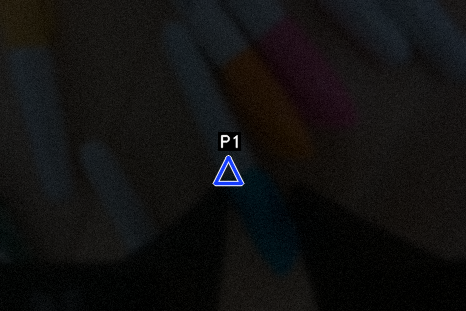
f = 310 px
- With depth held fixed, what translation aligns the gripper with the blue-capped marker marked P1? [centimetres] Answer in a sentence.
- 1.1 centimetres to the left and 1.4 centimetres up should do it.
